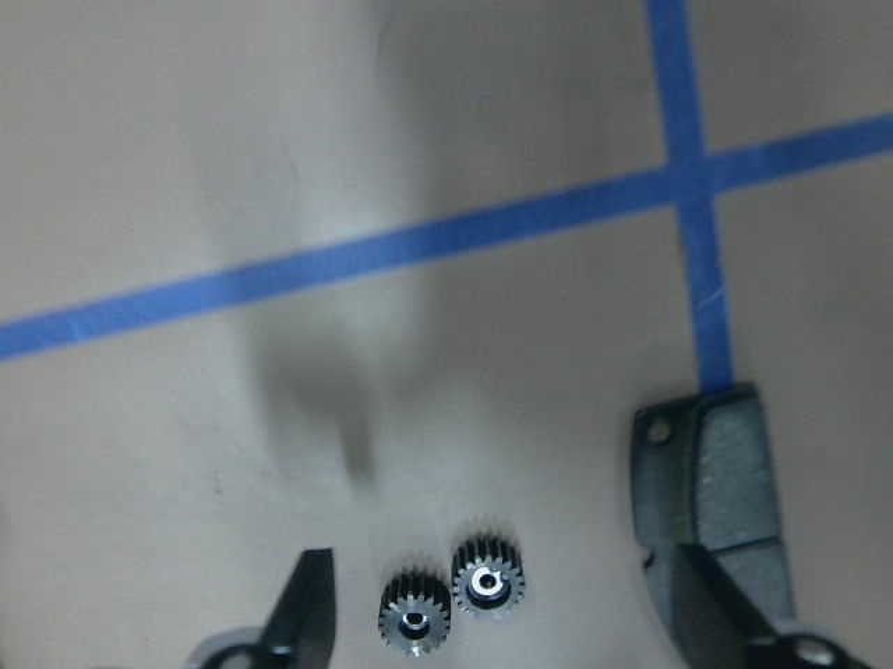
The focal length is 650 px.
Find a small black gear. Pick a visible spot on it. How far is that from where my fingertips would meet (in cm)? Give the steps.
Where the fingertips would meet: pixel (500, 568), depth ≈ 16.0 cm
Small black gear: pixel (413, 612), depth ≈ 19.2 cm
Ahead = object depth - fingertip depth = 19.2 - 16.0 = 3.2 cm
Right of the fingertips ≈ -2.3 cm
Down from the fingertips ≈ 2.5 cm
Total distance = √(ahead² + right² + down²) = √(3.2² + (-2.3)² + 2.5²) = 4.7 cm
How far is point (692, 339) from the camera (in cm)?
18.2
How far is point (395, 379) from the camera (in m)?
0.18
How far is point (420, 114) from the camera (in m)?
0.17
